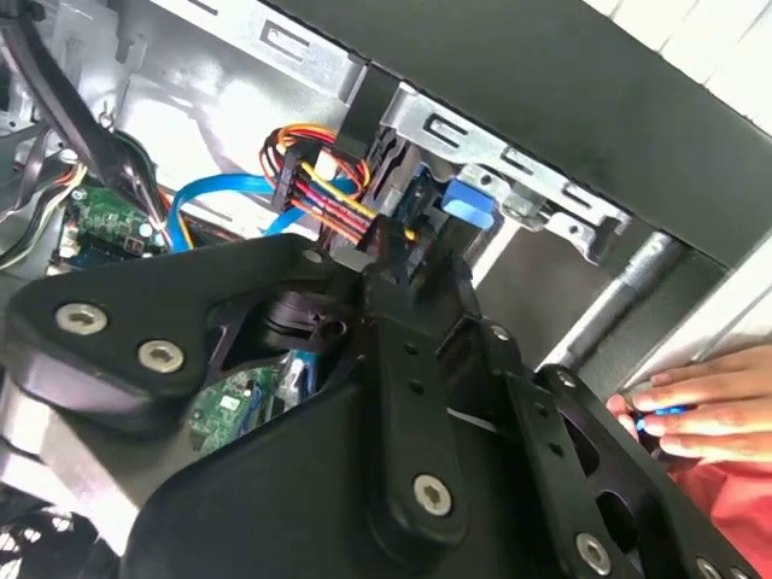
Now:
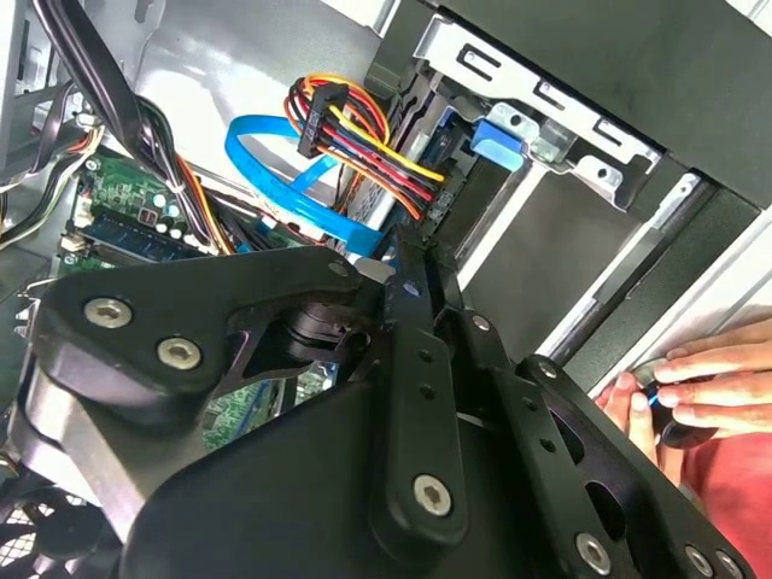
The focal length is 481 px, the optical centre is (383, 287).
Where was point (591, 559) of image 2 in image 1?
on the gripper
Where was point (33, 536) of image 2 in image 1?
[18, 562]
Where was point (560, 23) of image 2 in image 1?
[525, 95]
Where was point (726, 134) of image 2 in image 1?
[694, 199]
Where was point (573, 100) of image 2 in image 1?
[541, 166]
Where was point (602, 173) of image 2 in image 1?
[574, 229]
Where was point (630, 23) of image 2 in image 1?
[595, 95]
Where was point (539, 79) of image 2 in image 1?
[506, 145]
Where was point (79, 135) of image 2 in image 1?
[63, 168]
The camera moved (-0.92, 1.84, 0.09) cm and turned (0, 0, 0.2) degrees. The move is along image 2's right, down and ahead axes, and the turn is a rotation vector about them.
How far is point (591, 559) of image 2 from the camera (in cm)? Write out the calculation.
Match in image 1: it moves with the camera, so can't triangulate
Estimated depth ≈ 6.3 cm
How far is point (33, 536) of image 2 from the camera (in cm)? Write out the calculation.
Match in image 1: (18, 562)
Lens distortion: small
Without the rotation = (18, 562) rotated by (0, 0, -0.2) degrees = (19, 563)
Parallax in y = 563 − 536 = 27 px
Pixels from centre = 563 − 287 = 276 px
Depth = (focal length × move down − pixels from centre × move ahead) ÷ parallax = (481 × 1.84 − 276 × 0.09) ÷ 27 = (885.04 − 24.84) ÷ 27 = 860.2 ÷ 27 = 31.9 cm
